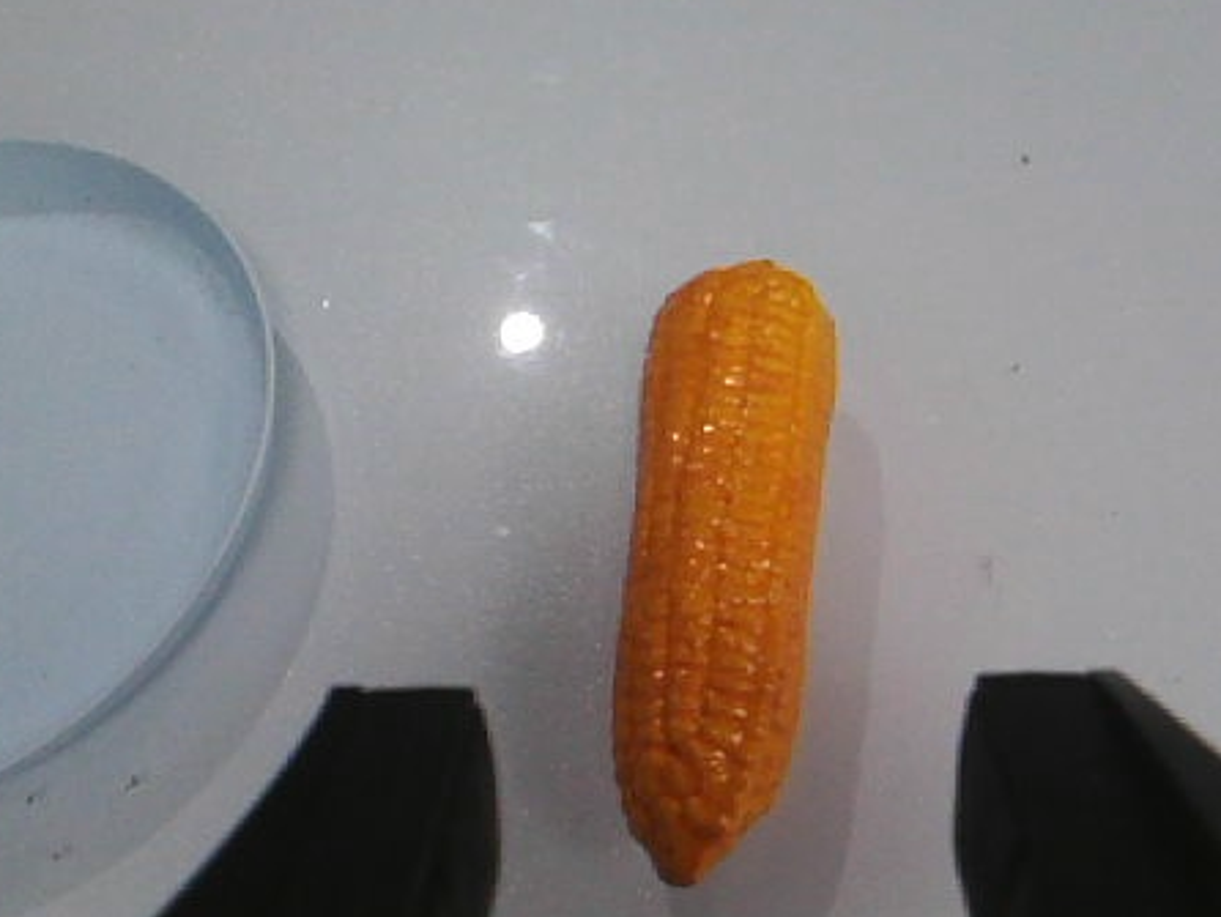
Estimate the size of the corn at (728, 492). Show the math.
Actual size ≈ 13.3 cm
Edges: (692, 882), (750, 263)
Apparent size = √((750 - 692)² + (882 - 263)²) = 622 px
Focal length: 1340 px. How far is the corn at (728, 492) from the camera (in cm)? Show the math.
Depth = focal length × actual size / apparent size = 1340 × 13.3 / 622 = 28.7 cm
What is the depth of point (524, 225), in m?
0.370
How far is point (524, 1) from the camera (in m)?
0.408
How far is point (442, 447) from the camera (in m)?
0.341
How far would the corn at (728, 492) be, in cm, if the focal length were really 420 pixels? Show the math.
Depth = focal length × actual size / apparent size = 420 × 13.3 / 622 = 9.0 cm
